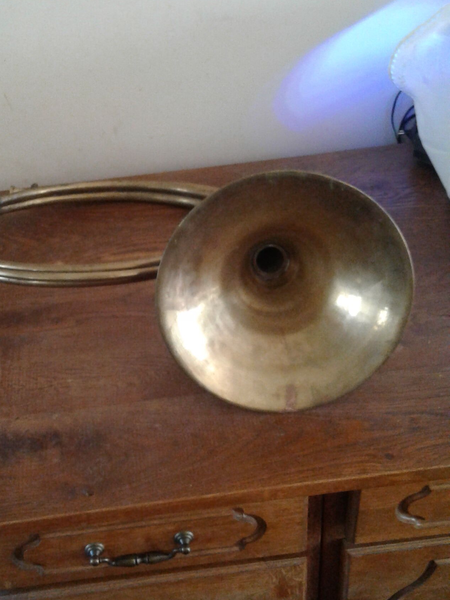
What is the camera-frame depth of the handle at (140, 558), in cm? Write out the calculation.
Edge pixels: (84, 553), (193, 540)
Actual size across the view ≈ 11.3 cm
Apparent size = sqrt((193 - 84)^2 + (553 - 540)^2) = 110 px
Focal length ≈ 760 px
Depth = focal length * actual size / apparent size = 760 * 11.3 / 110 = 78.1 cm
